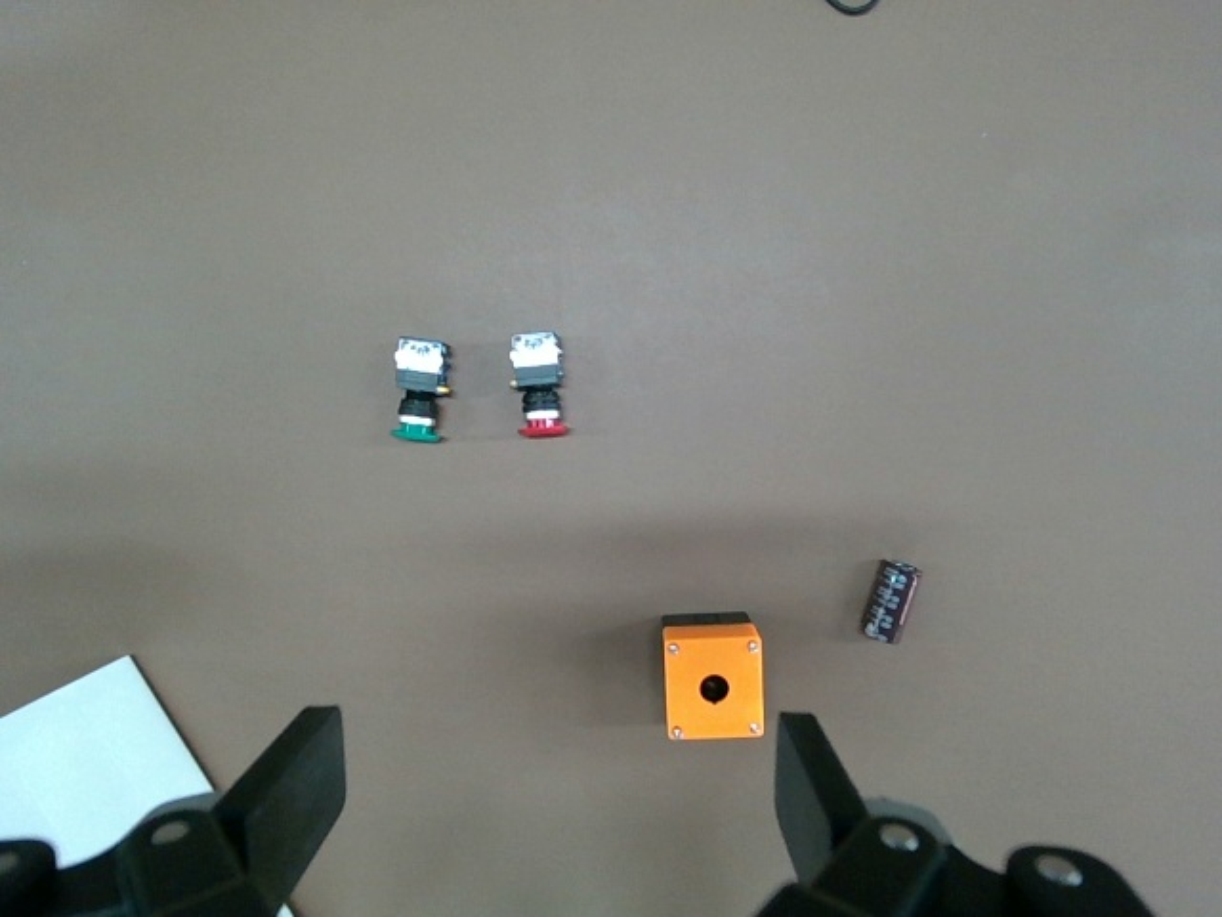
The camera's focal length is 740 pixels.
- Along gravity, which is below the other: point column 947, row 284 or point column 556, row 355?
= point column 947, row 284
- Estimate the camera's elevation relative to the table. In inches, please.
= 23.4
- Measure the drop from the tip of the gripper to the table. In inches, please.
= 17.3
